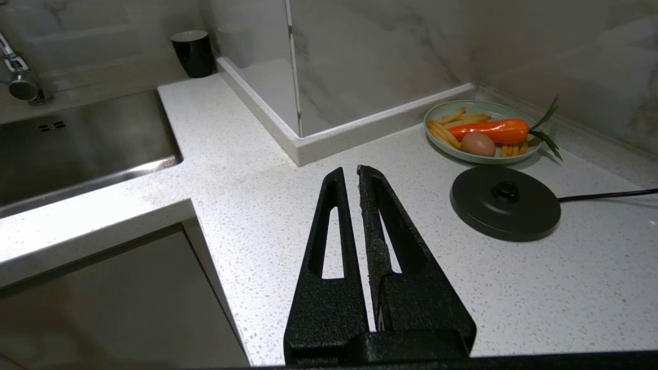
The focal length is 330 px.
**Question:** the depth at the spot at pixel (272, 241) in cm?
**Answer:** 43.0cm

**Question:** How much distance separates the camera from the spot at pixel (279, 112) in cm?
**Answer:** 57.8cm

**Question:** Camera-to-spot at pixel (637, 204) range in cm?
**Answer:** 44.5cm

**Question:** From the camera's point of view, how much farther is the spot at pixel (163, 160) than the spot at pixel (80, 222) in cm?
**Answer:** 46.5cm

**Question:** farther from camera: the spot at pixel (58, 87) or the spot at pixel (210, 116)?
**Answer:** the spot at pixel (58, 87)

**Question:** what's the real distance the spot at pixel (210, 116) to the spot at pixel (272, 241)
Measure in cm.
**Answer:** 38.3cm

